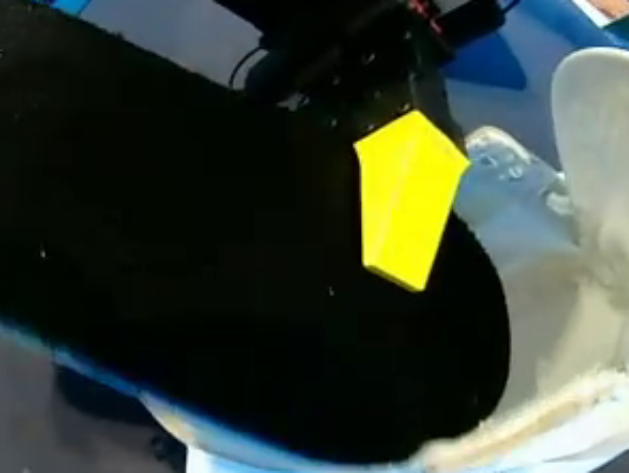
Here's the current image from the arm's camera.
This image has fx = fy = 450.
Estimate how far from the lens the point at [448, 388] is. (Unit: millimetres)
I'd say 107 millimetres.
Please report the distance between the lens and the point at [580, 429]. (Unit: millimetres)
139 millimetres, roughly.
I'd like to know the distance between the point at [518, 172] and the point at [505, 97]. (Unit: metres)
0.242 metres or so.
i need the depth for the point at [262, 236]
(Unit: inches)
About 3.3 inches from the camera.
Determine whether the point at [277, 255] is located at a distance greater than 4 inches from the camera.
No.
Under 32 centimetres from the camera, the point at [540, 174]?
Yes.
